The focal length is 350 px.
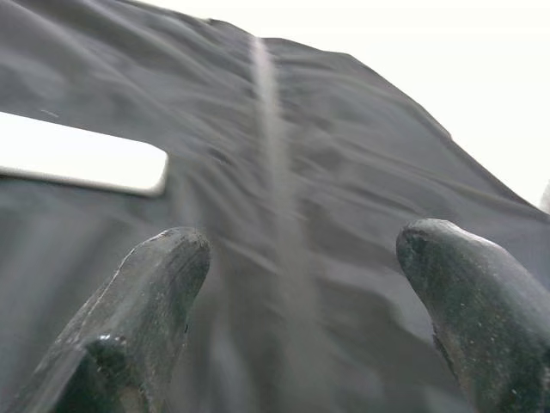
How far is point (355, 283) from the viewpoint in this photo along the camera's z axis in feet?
0.520

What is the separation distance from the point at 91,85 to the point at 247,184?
131 mm

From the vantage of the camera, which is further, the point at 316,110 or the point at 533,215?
the point at 316,110

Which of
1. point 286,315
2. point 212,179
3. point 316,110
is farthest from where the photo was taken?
point 316,110

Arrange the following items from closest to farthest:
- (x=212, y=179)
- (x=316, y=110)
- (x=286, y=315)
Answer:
(x=286, y=315) < (x=212, y=179) < (x=316, y=110)

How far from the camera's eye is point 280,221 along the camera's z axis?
0.186 metres

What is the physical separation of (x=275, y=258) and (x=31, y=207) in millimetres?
106

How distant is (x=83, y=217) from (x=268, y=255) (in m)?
0.083

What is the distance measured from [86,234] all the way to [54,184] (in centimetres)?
3.3

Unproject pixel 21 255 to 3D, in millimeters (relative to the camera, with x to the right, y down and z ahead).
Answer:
(-92, 20, 126)

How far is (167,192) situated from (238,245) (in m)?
0.047

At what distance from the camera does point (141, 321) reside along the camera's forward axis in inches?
2.42

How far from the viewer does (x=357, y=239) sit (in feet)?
0.595

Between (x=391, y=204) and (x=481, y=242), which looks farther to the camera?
(x=391, y=204)

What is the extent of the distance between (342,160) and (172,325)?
0.183 metres

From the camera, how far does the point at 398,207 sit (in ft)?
0.676

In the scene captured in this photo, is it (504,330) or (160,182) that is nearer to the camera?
(504,330)

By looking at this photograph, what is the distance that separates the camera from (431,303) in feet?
0.284

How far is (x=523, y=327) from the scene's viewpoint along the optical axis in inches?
2.25

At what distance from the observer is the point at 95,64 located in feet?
0.823

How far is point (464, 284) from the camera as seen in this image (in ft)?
0.235

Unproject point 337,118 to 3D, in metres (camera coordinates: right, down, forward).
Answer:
(0.052, -0.068, 0.286)

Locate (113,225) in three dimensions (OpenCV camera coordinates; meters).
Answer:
(-0.070, 0.011, 0.153)
